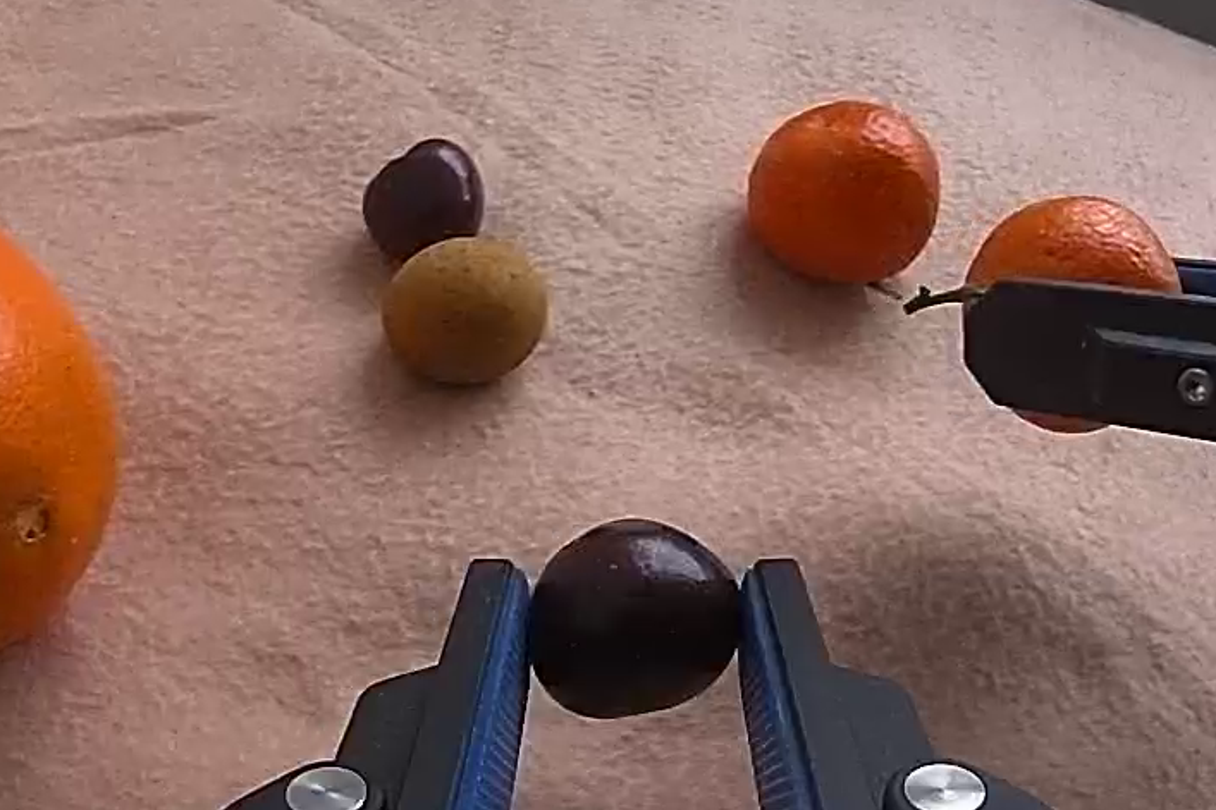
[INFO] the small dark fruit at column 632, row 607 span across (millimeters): 22
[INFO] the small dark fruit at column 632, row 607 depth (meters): 0.107
